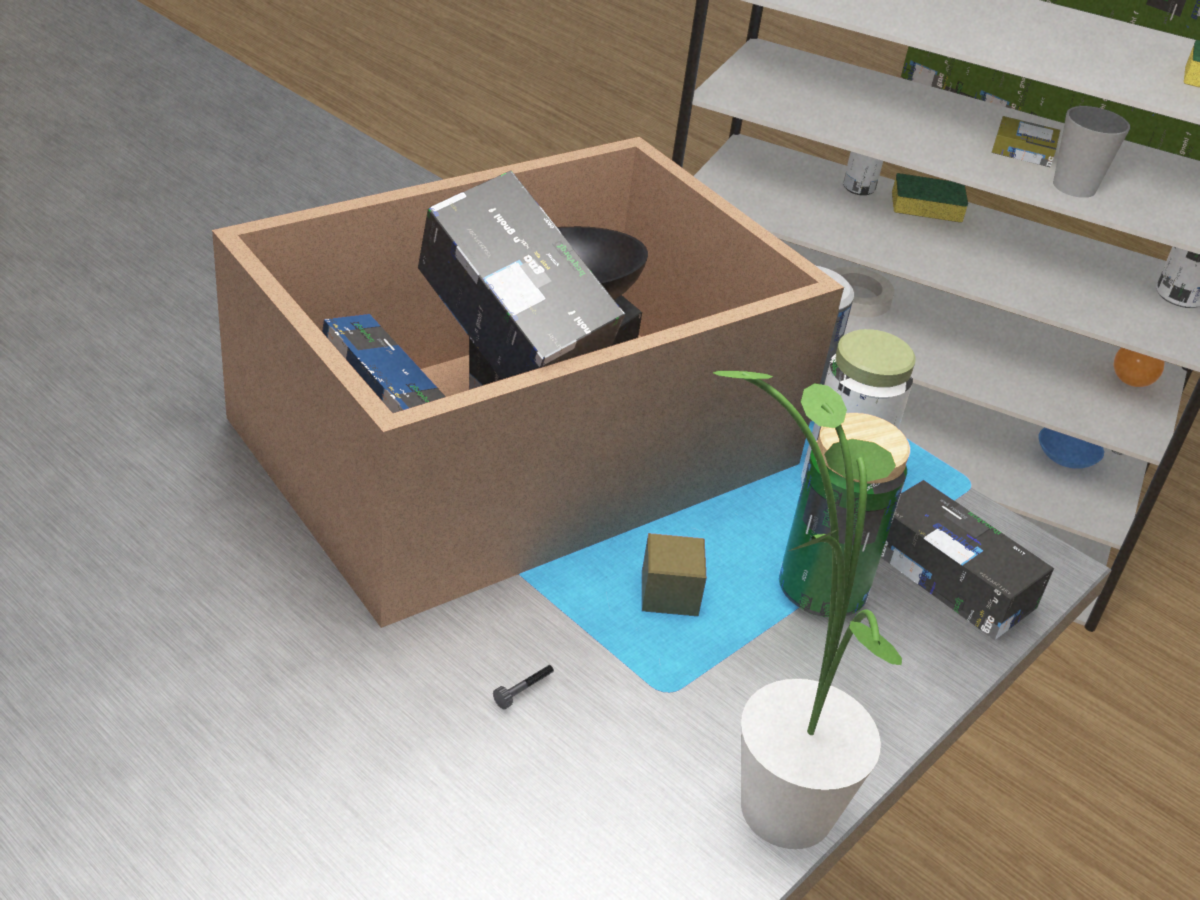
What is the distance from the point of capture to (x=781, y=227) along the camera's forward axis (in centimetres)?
211.5

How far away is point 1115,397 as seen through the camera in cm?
215.5

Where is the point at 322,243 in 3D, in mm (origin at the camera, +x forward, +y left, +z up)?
(1043, 208, 154)

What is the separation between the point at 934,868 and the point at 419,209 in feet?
4.01

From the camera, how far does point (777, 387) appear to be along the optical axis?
41.50 inches

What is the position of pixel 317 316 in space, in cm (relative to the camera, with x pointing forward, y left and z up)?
(108.0, 21.9, 10.3)

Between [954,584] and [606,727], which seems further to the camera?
[954,584]

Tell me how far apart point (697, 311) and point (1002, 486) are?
1210 millimetres

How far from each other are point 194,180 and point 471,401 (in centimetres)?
65.3

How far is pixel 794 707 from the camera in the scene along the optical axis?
832 mm

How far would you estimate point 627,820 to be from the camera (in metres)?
0.85

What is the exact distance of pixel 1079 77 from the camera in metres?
1.82

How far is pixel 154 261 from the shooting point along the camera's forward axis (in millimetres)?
1267

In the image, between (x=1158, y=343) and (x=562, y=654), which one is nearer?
(x=562, y=654)

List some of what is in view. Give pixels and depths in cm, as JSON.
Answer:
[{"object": "cube", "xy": [673, 574], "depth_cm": 96.0}, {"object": "jar", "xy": [812, 518], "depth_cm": 95.1}]

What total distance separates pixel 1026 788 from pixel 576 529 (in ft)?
4.02

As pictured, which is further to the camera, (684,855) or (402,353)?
(402,353)

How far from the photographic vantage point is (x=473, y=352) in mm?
1081
